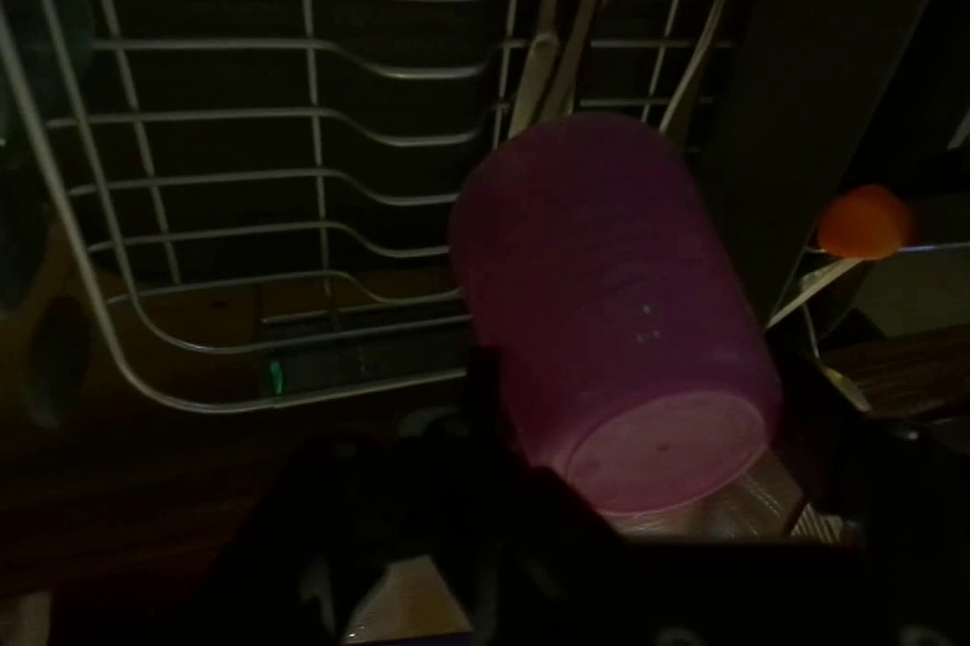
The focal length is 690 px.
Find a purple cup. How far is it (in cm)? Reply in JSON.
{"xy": [592, 265], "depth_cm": 15.2}
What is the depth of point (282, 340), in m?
0.346
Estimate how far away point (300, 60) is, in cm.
29.2
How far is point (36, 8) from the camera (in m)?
0.215
